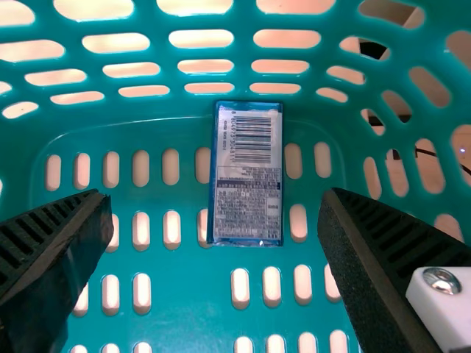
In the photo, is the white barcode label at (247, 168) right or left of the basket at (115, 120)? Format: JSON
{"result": "right"}
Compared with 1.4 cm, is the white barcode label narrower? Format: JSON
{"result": false}
